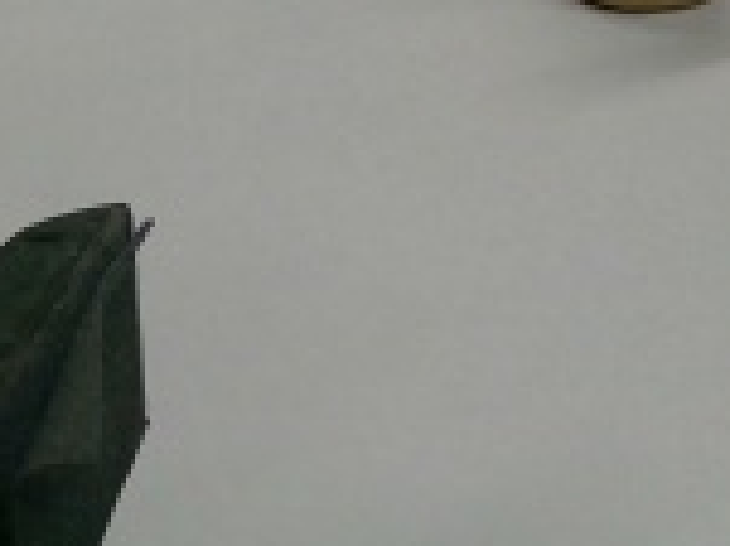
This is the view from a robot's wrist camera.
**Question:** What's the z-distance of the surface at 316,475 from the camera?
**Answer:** That's 20.9 centimetres.

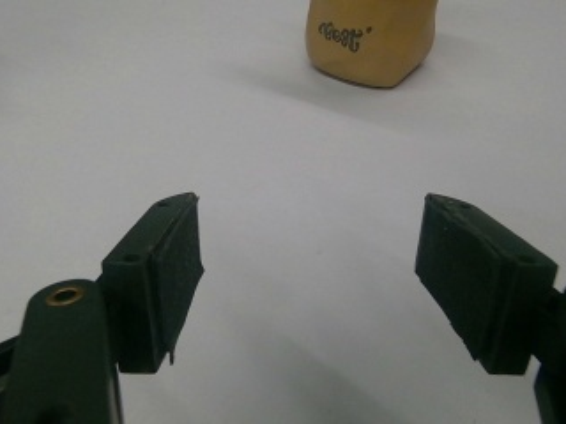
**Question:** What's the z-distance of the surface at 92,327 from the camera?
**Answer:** That's 6.1 centimetres.

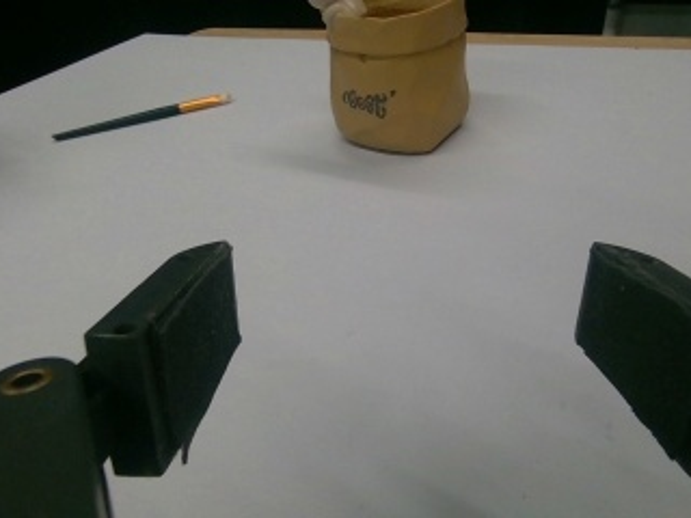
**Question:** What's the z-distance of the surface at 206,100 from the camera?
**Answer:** That's 39.5 centimetres.

